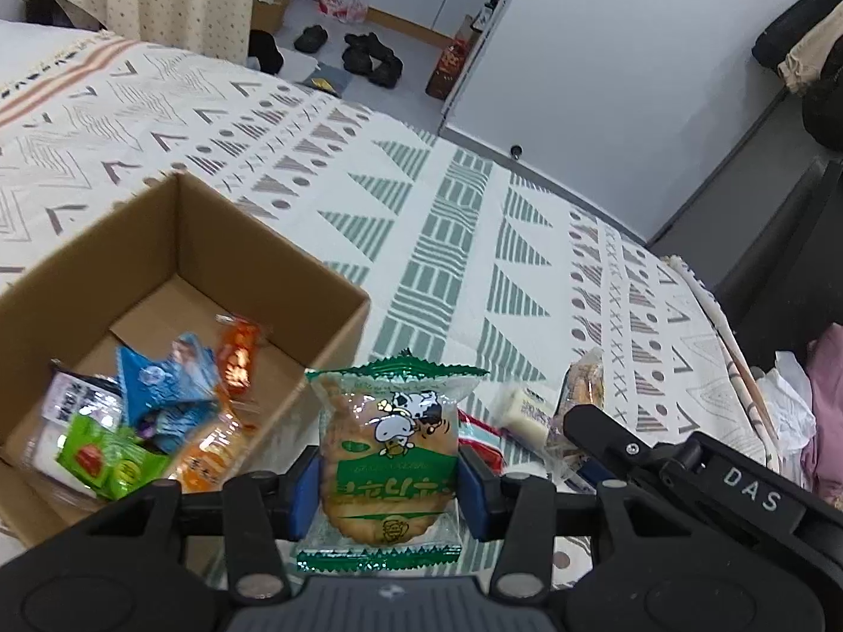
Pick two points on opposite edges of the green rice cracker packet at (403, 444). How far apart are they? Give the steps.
True size ≈ 5.8 cm
Edge pixels: (395, 356), (412, 539)
Size in the image = √((412 − 395)² + (539 − 356)²) = 184 px
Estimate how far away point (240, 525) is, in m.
0.076
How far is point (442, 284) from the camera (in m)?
0.396
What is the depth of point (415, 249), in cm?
41.5
